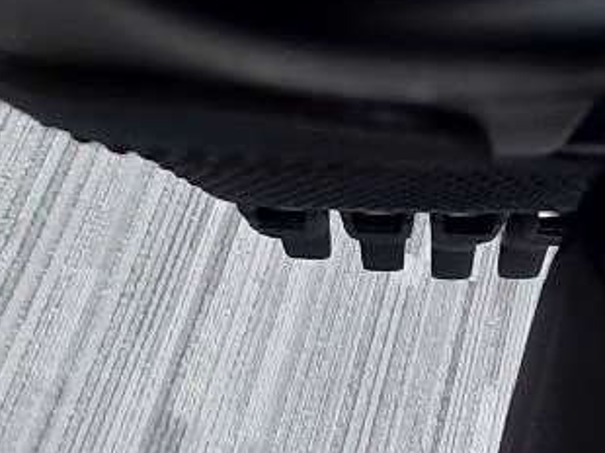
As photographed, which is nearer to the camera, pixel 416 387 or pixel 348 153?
pixel 348 153

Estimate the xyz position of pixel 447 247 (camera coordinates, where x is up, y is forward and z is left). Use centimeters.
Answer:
(-0.4, 13.8, -3.5)

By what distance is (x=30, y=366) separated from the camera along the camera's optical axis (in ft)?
1.91

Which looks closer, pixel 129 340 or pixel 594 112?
pixel 594 112

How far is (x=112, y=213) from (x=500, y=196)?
0.61m

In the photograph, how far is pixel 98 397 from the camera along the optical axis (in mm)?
579

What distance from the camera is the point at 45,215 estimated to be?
0.63 m

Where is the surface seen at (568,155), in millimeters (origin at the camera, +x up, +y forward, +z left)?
(7, 53, -25)

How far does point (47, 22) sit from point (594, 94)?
0.04m

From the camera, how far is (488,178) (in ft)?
0.20

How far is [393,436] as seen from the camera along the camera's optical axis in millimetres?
612

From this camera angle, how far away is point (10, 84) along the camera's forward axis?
0.199 feet

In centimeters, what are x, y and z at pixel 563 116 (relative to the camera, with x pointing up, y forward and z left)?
(1.0, 5.0, -2.2)

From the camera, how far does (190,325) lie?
61.7 cm

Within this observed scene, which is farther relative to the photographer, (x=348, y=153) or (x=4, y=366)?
(x=4, y=366)

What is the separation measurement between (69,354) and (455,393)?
0.40 meters

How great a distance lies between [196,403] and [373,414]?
0.18m

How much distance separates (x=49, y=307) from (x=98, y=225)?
0.300ft

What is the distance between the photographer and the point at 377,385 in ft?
2.07

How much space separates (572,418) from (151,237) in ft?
2.04

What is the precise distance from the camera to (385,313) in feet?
2.17
